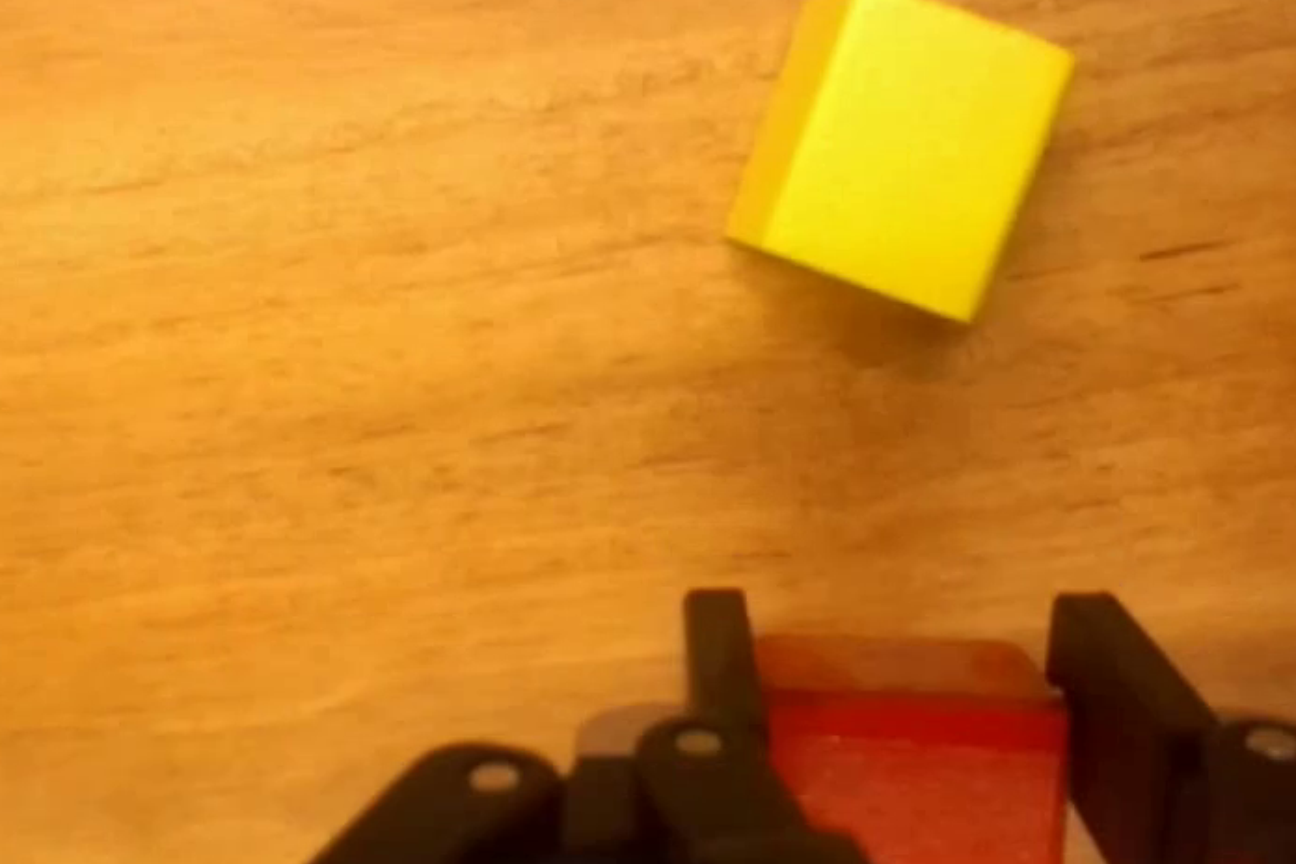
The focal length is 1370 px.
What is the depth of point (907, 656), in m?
0.170
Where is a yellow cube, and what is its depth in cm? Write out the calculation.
Position in the image: (918, 90)
Endpoints: (849, 280), (948, 7)
Span in the image = √((948 − 849)² + (280 − 7)²) = 290 px
Actual span ≈ 3.3 cm
Distance from the camera = focal length × actual span / span in the image = 1370 × 3.3 / 290 = 15.6 cm
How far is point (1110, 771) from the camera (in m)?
0.147
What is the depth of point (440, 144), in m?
0.195
